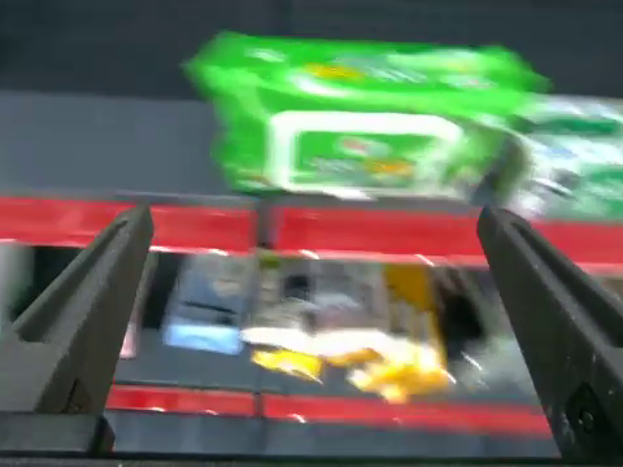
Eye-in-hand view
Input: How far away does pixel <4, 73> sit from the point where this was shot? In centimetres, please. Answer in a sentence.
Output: In this image, the depth of pixel <4, 73> is roughly 42.9 cm.
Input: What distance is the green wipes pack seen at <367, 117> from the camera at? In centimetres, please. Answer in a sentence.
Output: The distance from the camera to the green wipes pack seen at <367, 117> is 28.8 cm.
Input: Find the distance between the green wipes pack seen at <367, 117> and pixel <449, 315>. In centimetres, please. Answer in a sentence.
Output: The straight-line distance between the green wipes pack seen at <367, 117> and pixel <449, 315> is 53.5 cm.
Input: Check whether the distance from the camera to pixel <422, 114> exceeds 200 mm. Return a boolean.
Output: true
